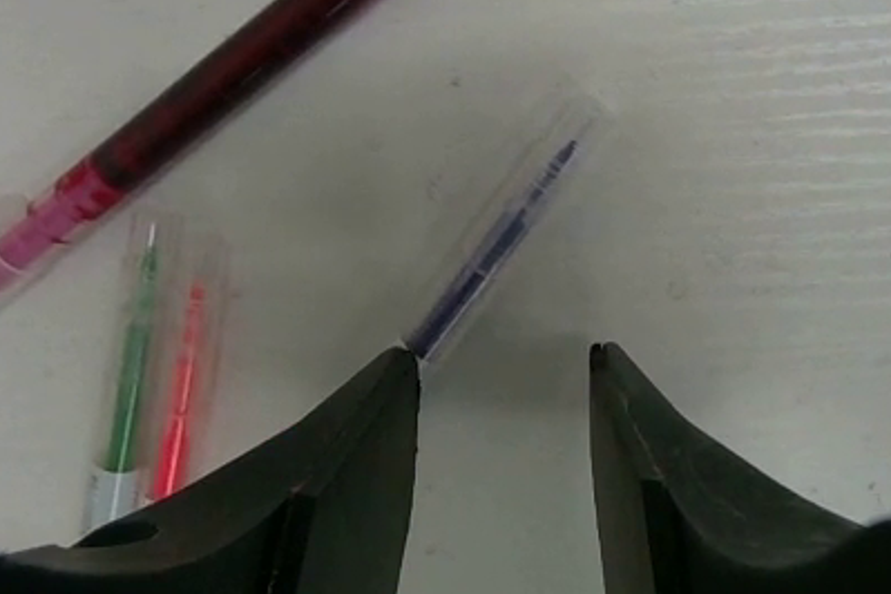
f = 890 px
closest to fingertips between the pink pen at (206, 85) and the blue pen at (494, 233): The blue pen
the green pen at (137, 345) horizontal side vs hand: Left
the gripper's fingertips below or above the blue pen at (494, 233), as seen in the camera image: Below
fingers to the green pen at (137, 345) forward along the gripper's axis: 1.2 centimeters
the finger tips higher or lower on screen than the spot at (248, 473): Higher
